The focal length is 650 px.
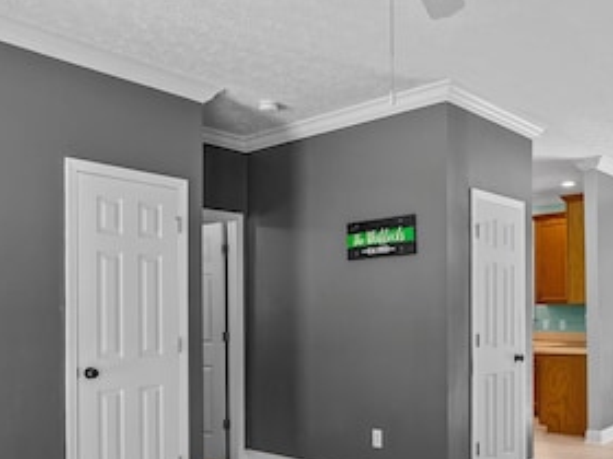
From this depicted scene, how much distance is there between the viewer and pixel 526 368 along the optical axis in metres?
4.68

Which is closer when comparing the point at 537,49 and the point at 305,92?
the point at 537,49

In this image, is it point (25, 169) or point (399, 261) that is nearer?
point (25, 169)

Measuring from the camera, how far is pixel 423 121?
4.37m

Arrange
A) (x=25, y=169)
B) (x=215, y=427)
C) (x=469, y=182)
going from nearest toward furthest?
(x=25, y=169) → (x=469, y=182) → (x=215, y=427)

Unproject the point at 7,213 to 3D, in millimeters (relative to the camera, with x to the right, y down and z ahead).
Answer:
(-1472, -57, 3512)

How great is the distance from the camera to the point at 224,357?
17.8ft

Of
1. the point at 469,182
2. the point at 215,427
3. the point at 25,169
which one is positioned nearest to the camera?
the point at 25,169

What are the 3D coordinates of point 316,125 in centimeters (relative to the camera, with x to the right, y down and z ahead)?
(10, -76, 500)

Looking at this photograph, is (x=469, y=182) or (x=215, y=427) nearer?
(x=469, y=182)

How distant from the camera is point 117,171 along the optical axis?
3.91 metres

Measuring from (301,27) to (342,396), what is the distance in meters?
2.51

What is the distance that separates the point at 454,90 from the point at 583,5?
120 centimetres

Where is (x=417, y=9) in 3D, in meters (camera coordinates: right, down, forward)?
(0.55, -1.04, 3.20)

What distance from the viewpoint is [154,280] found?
3972mm

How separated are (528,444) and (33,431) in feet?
11.1

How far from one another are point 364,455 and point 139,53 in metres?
2.92

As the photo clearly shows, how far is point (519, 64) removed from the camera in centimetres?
384

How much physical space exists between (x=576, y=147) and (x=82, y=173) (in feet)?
13.4

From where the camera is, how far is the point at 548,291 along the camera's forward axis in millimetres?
7084

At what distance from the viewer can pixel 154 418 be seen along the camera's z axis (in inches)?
152

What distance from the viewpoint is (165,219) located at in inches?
160

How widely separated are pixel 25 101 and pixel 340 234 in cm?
214
